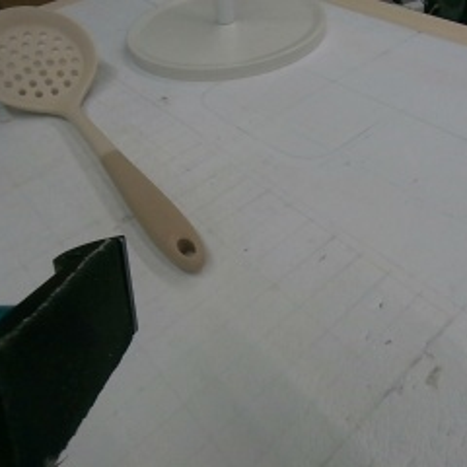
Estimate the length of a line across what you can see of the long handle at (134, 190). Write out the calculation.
Physical span ≈ 2.0 cm
Edge pixels: (124, 199), (148, 179)
Span in pixels = sqrt((148 - 124)^2 + (199 - 179)^2) = 31 px
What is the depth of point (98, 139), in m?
0.32
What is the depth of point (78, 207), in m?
0.28
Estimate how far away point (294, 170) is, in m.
0.29
